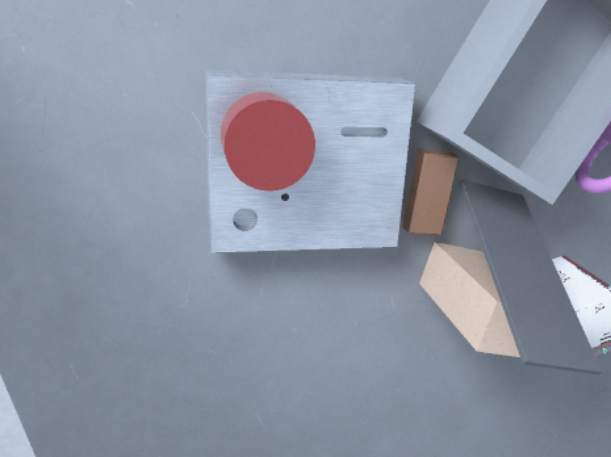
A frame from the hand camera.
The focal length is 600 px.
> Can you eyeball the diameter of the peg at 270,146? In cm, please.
5 centimetres
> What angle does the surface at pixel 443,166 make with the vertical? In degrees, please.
90 deg
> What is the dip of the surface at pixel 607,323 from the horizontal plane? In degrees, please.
0 deg
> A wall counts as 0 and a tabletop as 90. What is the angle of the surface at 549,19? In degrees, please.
90 deg
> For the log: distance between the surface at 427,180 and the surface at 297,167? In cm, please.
12 centimetres
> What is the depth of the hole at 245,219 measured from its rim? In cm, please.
1 centimetre
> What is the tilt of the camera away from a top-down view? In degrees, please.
23 deg
